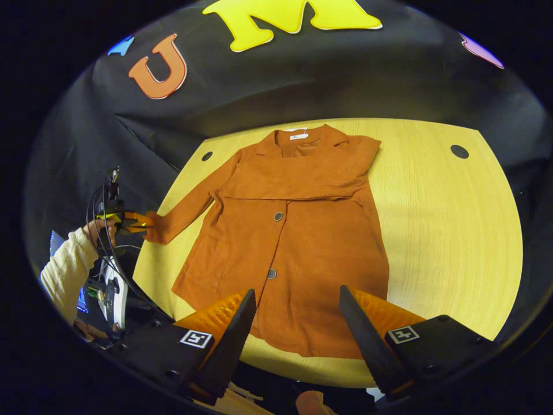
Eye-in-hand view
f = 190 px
Between the garment seen at (295, 242) and pixel (200, 135), the one that lies farther from the camera is pixel (200, 135).
The estimated depth of the worktop seen at (445, 231) from the camera is 8.7 inches.
The distance from the camera to pixel (377, 231) is 10.9 inches.
Checking pixel (255, 245) against pixel (174, 153), the farther from the camera turns out to be pixel (174, 153).
